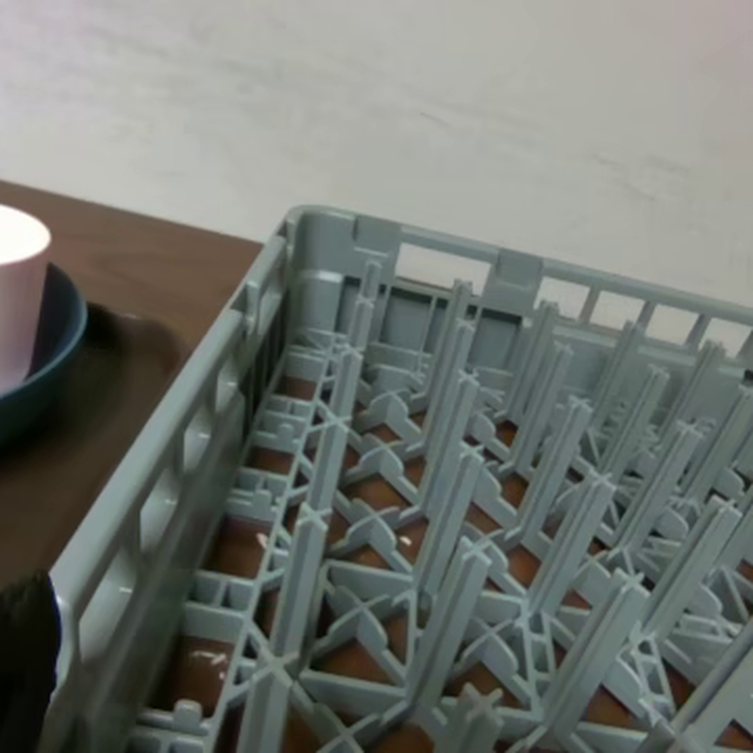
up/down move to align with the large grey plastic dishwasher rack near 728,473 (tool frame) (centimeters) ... 15.7 down
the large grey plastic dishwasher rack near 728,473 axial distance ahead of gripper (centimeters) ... 28.2
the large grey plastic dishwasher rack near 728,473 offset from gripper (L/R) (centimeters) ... 19.1 to the right
